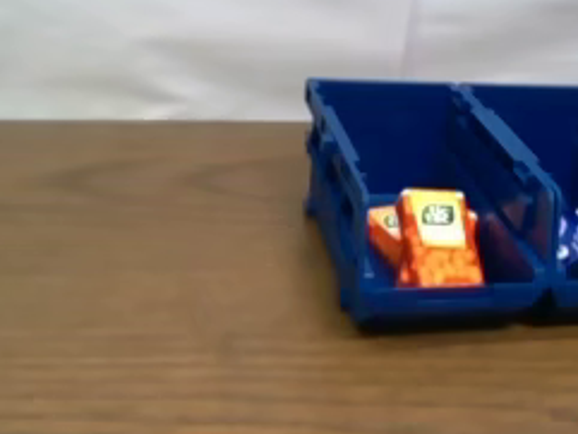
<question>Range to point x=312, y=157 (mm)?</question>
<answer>468 mm</answer>
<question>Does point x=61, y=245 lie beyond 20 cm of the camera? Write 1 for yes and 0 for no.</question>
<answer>1</answer>
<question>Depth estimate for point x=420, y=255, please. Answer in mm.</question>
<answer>399 mm</answer>
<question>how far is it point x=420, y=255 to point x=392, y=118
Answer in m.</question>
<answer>0.132 m</answer>
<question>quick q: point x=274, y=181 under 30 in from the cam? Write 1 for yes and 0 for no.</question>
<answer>1</answer>
